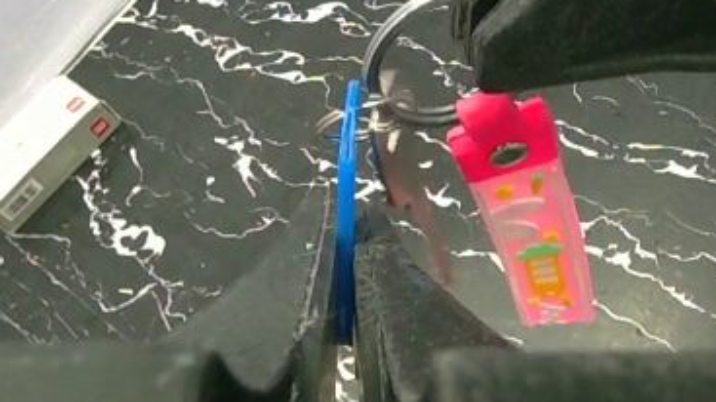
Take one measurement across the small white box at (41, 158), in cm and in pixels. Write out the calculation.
True size ≈ 6.1 cm
Opposite edges: (6, 123), (63, 180)
Size in pixels = √((63 - 6)² + (180 - 123)²) = 81 px
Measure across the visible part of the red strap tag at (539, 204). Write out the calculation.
True size ≈ 1.6 cm
Opposite edges: (485, 218), (572, 196)
Size in pixels = √((572 - 485)² + (218 - 196)²) = 90 px
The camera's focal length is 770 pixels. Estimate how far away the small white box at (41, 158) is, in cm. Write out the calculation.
Depth = focal length × true size / size in pixels = 770 × 6.1 / 81 = 58.0 cm
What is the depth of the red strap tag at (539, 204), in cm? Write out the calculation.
Depth = focal length × true size / size in pixels = 770 × 1.6 / 90 = 13.7 cm
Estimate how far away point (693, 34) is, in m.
0.116
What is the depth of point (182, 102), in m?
0.580
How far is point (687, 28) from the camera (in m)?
0.115
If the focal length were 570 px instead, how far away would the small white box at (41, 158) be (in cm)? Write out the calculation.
Depth = focal length × true size / size in pixels = 570 × 6.1 / 81 = 42.9 cm
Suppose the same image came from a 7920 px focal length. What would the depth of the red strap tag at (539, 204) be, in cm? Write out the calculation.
Depth = focal length × true size / size in pixels = 7920 × 1.6 / 90 = 140.8 cm
